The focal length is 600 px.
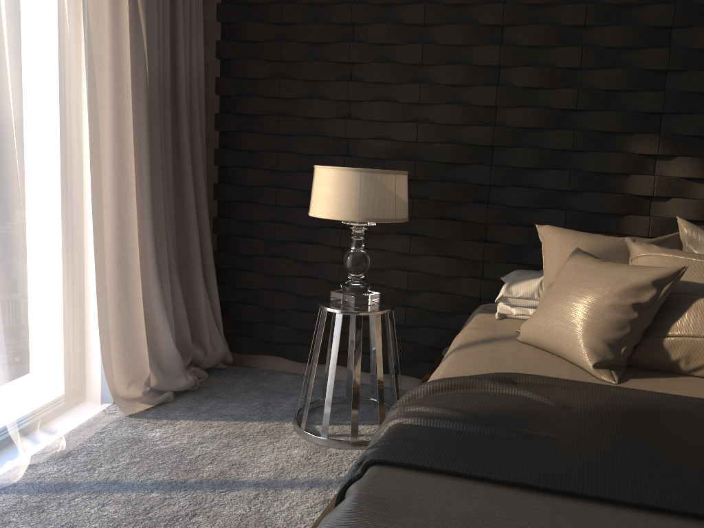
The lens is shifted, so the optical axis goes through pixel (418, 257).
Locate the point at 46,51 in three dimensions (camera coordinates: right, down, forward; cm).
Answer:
(-142, -79, 232)

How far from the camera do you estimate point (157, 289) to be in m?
2.92

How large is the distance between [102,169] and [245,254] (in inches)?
41.2

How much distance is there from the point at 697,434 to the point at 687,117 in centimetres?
185

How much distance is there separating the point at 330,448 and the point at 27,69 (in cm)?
190

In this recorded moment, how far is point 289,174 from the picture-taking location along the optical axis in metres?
3.41

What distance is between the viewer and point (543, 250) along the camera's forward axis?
266cm

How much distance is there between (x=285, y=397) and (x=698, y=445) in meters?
2.27

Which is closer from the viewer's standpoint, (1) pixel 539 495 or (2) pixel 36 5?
(1) pixel 539 495

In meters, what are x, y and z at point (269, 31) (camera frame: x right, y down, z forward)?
(-0.82, -1.25, 3.33)

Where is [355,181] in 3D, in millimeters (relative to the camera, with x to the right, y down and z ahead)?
(-270, -325, 2579)

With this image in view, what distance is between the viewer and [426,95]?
3147 millimetres

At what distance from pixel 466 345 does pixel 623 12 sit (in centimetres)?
180

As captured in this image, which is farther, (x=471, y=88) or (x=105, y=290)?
(x=471, y=88)

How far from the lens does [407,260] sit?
3.32 metres

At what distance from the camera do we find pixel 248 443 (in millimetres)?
2675

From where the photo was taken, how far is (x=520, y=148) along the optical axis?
121 inches

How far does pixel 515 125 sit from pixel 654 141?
0.67 meters

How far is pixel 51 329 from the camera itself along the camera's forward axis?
244cm

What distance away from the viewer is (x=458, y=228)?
3190 millimetres

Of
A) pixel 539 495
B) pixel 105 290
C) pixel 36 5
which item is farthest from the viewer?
pixel 105 290

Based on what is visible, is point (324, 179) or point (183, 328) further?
point (183, 328)

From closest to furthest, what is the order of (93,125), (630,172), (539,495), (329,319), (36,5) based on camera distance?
(539,495) → (36,5) → (93,125) → (630,172) → (329,319)
